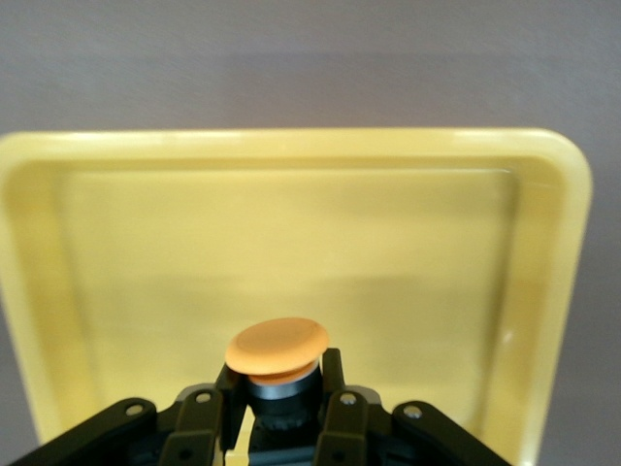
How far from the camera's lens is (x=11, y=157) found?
0.633 feet

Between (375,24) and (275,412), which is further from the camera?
(375,24)

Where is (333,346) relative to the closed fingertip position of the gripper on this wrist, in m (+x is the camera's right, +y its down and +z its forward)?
(0.025, 0.017, 0.095)

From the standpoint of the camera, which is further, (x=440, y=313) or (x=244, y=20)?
(x=440, y=313)

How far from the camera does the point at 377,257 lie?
24.0 centimetres

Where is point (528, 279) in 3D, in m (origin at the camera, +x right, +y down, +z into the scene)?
(0.134, 0.028, 0.232)

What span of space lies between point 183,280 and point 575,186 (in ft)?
0.77

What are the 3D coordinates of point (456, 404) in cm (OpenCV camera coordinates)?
(10.6, 12.5, 27.4)

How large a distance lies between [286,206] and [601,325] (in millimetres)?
230

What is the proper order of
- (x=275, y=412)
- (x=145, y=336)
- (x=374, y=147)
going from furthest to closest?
(x=145, y=336)
(x=374, y=147)
(x=275, y=412)

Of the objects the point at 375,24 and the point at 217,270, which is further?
the point at 217,270

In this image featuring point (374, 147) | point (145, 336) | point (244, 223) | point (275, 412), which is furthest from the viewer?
point (145, 336)

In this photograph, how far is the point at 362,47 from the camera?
0.21 meters

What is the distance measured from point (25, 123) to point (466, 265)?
28.1 cm

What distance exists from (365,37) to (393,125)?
0.05 metres

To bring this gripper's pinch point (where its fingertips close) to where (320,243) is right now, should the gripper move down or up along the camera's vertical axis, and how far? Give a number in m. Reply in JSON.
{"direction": "up", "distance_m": 0.054}

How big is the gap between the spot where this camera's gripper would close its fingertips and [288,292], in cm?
8.6

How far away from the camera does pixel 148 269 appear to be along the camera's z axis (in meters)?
0.24

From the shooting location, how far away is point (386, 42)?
0.672 feet

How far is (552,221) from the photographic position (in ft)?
0.69

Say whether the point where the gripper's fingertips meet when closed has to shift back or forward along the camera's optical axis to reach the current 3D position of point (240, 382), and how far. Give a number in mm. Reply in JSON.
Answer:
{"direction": "back", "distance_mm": 28}

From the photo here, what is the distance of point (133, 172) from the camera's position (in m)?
0.22

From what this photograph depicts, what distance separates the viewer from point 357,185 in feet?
0.75

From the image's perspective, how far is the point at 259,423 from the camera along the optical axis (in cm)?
13.4

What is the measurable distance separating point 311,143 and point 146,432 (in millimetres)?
148

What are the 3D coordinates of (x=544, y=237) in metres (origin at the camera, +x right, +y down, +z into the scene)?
(0.135, 0.002, 0.218)

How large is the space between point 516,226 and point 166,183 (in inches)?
8.58
